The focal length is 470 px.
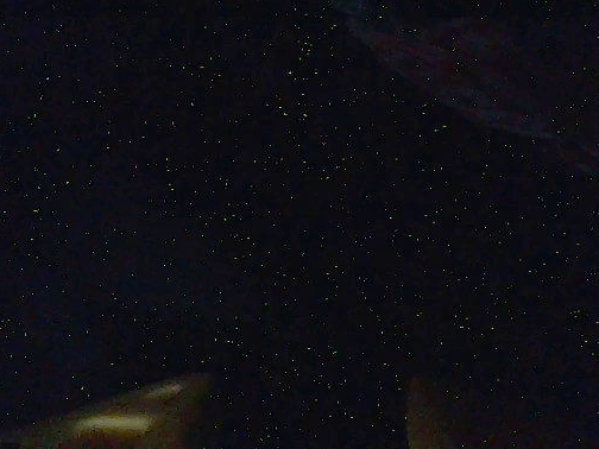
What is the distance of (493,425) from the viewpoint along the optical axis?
0.231 ft

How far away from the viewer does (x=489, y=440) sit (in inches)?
2.66

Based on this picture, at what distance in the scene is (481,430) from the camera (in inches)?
2.71

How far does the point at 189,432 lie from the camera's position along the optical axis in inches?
2.94

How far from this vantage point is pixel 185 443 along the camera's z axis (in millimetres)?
73

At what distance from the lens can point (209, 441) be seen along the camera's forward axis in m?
0.090

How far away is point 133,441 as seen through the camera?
0.233ft

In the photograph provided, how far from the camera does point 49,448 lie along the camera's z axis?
0.211 ft

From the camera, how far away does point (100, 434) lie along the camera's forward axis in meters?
0.072
